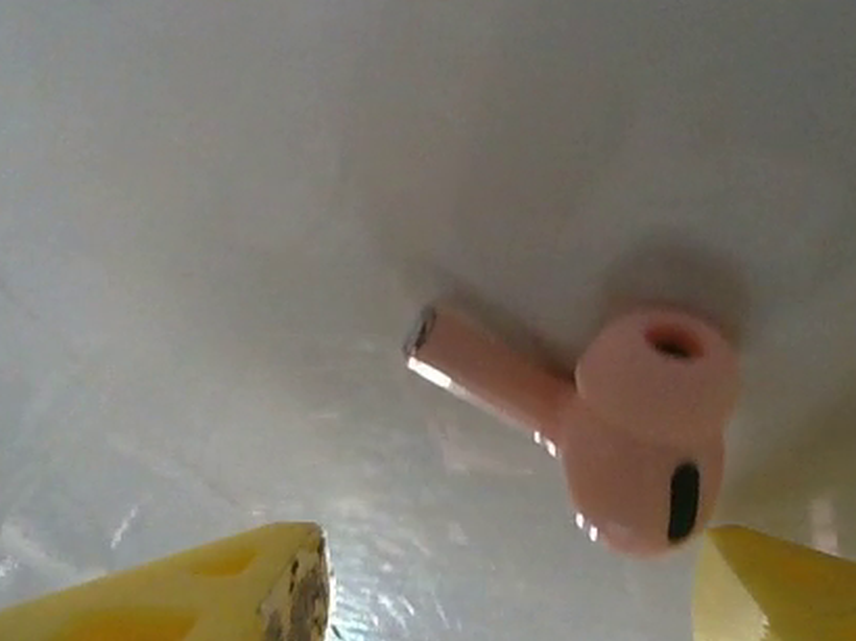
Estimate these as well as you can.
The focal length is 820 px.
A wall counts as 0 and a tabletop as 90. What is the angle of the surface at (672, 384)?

around 34 degrees

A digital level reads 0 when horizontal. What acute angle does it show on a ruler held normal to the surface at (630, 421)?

around 44 degrees

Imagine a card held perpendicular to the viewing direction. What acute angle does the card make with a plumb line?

around 38 degrees

